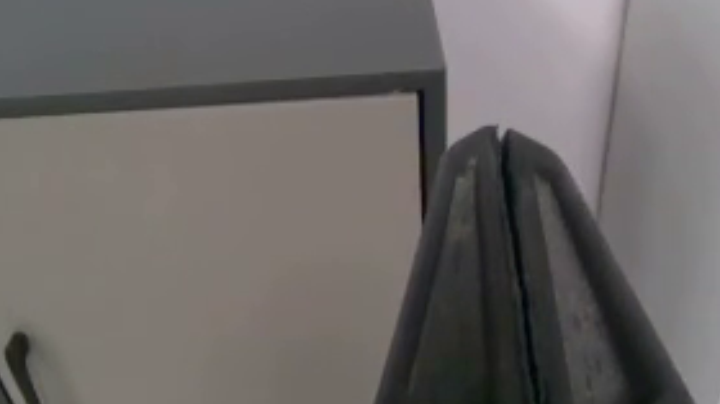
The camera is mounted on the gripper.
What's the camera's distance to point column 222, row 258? 36.2 cm
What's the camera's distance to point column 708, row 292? 45.9 cm
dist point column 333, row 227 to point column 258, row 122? 5.7 cm
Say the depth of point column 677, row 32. 47.4 cm
